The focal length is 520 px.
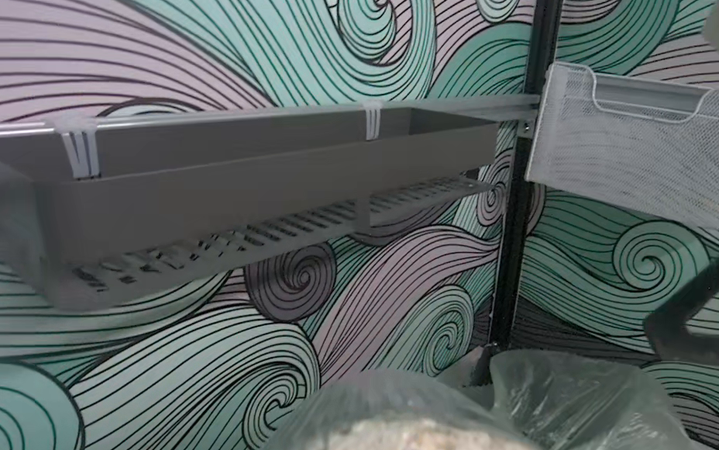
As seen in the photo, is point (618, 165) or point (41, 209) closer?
point (41, 209)

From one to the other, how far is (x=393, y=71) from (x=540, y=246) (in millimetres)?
417

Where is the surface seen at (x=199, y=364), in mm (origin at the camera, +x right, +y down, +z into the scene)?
(-153, 129, 507)

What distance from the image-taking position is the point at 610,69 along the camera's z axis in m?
0.756

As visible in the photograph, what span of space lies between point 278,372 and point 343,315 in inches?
4.14

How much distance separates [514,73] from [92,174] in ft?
1.999

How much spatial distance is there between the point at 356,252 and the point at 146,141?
0.980 ft

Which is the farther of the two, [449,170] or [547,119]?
[547,119]

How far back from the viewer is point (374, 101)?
59.3 centimetres

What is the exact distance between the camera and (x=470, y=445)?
0.073 meters

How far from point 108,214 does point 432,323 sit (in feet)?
1.952

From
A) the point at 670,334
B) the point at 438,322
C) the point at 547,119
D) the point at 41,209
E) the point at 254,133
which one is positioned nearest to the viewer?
the point at 670,334

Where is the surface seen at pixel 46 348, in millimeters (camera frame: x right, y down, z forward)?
(-236, 90, 407)

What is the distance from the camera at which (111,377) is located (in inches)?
17.62

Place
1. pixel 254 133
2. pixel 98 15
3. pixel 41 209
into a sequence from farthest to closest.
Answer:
1. pixel 254 133
2. pixel 98 15
3. pixel 41 209

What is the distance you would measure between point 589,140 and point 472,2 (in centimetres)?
22.5

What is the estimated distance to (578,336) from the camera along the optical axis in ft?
2.751

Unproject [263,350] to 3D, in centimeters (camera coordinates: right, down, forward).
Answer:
(-10.1, 12.9, 56.0)

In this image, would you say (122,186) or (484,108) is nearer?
(122,186)

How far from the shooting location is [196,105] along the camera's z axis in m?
0.452

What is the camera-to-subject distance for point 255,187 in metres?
0.311

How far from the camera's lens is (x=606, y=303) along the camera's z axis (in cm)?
80.1

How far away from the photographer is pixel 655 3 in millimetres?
705
